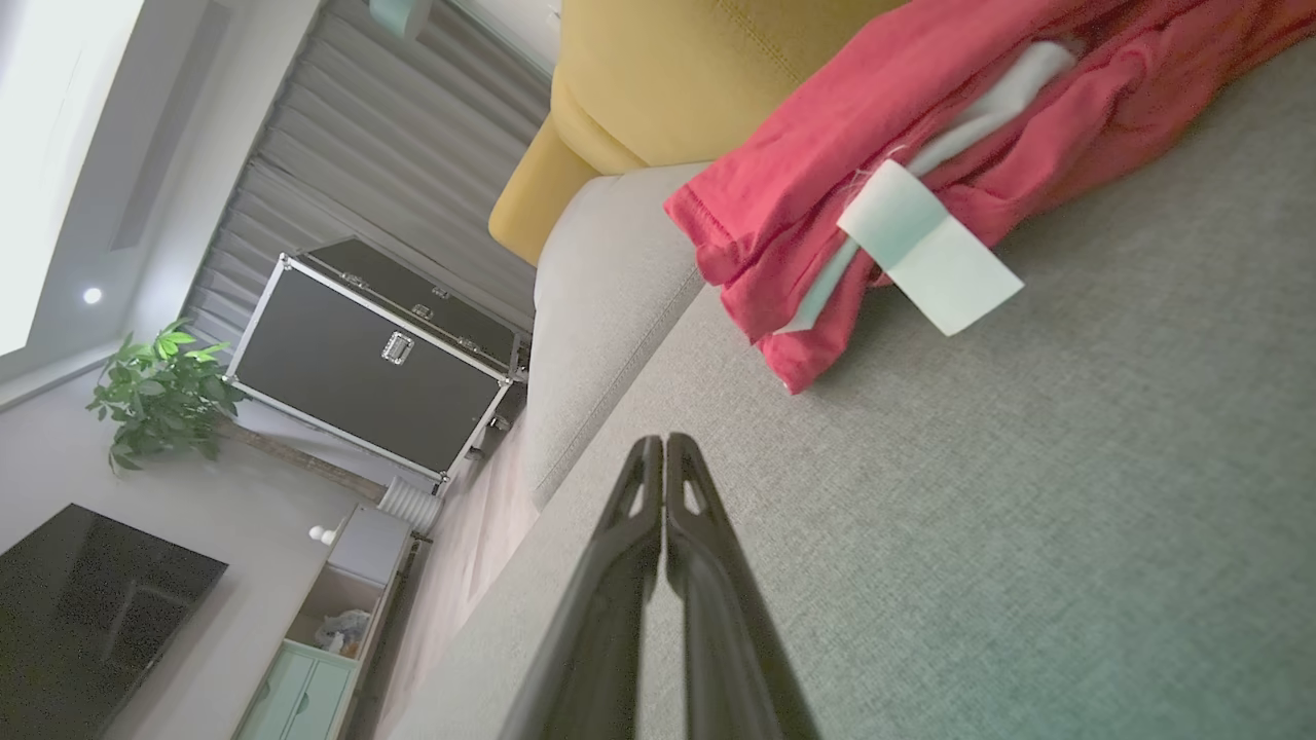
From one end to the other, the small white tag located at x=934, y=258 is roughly 2 inches.
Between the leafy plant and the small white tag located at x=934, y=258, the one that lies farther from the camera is the leafy plant.
